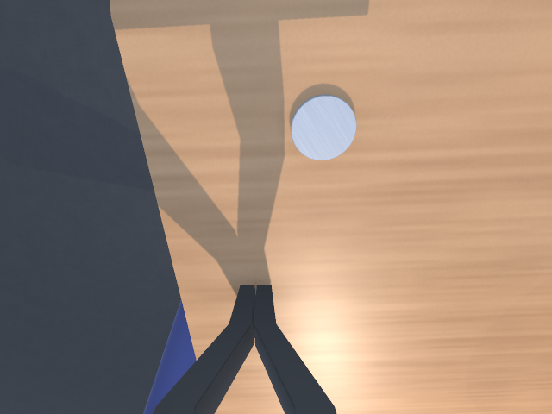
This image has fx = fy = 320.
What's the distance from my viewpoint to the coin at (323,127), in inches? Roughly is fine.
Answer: 4
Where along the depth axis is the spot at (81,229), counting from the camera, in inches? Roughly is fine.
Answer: 47
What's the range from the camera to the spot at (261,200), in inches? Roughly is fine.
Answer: 4
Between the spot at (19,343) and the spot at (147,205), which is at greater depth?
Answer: spot at (19,343)
